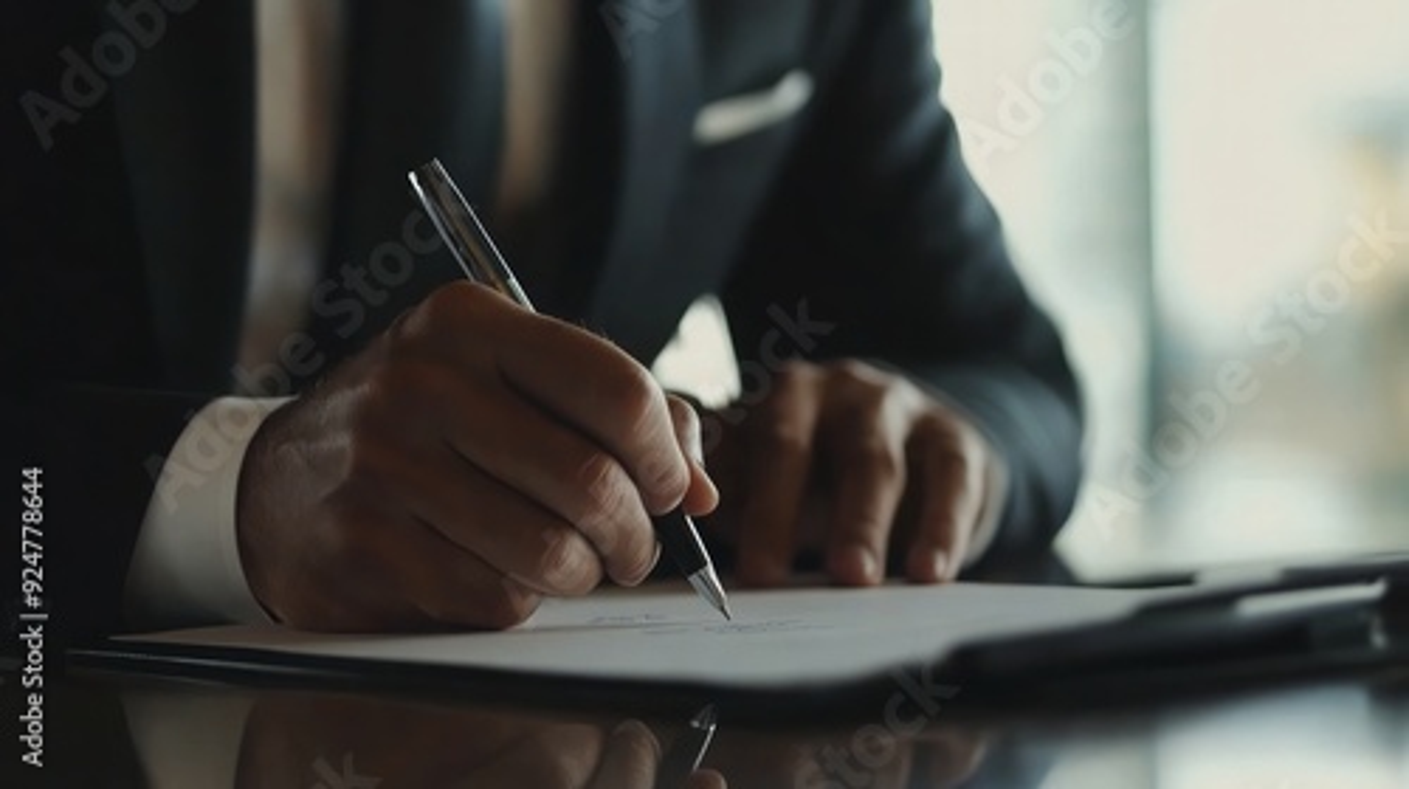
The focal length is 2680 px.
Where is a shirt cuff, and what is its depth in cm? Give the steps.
Pixel: (198, 525)
Endpoints: (173, 626), (229, 398)
Size in the image = √((229 − 173)² + (626 − 398)²) = 235 px
True size ≈ 7.0 cm
Distance from the camera = focal length × true size / size in the image = 2680 × 7.0 / 235 = 79.8 cm
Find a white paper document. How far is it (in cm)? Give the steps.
Pixel: (708, 643)
Endpoints: (142, 635), (1139, 601)
Size in the image = √((1139 − 142)² + (635 − 601)²) = 998 px
True size ≈ 25.3 cm
Distance from the camera = focal length × true size / size in the image = 2680 × 25.3 / 998 = 67.9 cm
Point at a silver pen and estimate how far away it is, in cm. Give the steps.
Pixel: (500, 280)
Endpoints: (421, 167), (731, 618)
Size in the image = √((731 − 421)² + (618 − 167)²) = 547 px
True size ≈ 14.7 cm
Distance from the camera = focal length × true size / size in the image = 2680 × 14.7 / 547 = 72.0 cm
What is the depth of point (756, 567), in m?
0.902
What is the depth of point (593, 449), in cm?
69.2
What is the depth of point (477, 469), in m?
0.708
